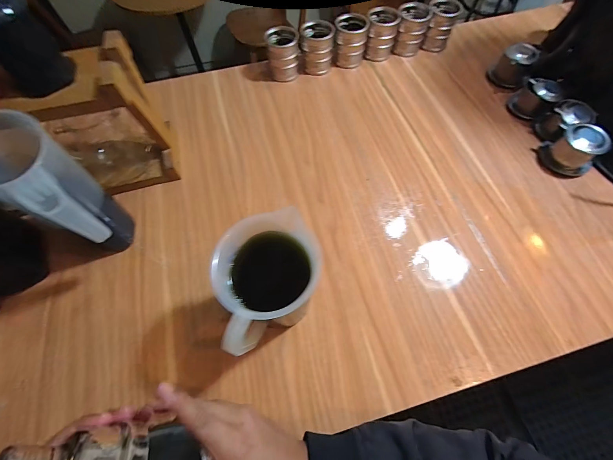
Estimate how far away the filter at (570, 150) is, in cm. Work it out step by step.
Edge pixels: (547, 169), (606, 132)
Real size ~ 13.4 cm
Size in pixels = sqrt((606 - 547)**2 + (169 - 132)**2) = 70 px
Focal length ~ 280 px
Distance = focal length * real size / size in pixels = 280 * 13.4 / 70 = 53.6 cm
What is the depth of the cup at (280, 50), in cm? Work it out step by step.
Edge pixels: (279, 25), (288, 81)
Real size ~ 13.5 cm
Size in pixels = sqrt((288 - 279)**2 + (81 - 25)**2) = 57 px
Distance = focal length * real size / size in pixels = 280 * 13.5 / 57 = 66.3 cm
